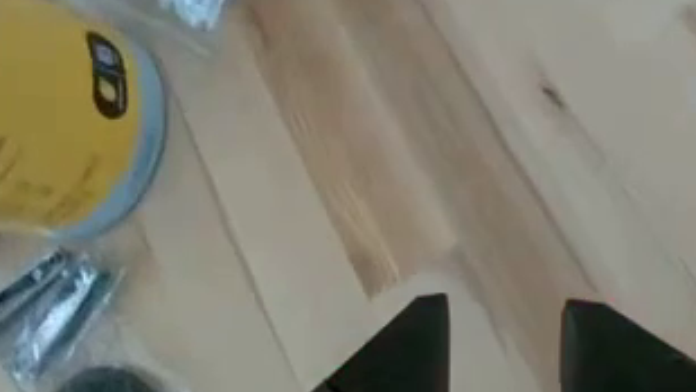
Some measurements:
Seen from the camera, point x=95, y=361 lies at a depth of 35.4 centimetres.
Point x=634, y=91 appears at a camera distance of 25.2 centimetres.
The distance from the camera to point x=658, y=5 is 25.2 centimetres.
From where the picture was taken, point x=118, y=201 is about 34.5 centimetres away.
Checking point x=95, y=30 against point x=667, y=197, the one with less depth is point x=667, y=197.
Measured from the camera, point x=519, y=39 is 27.6 centimetres away.
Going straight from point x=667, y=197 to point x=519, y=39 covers 8.3 centimetres.
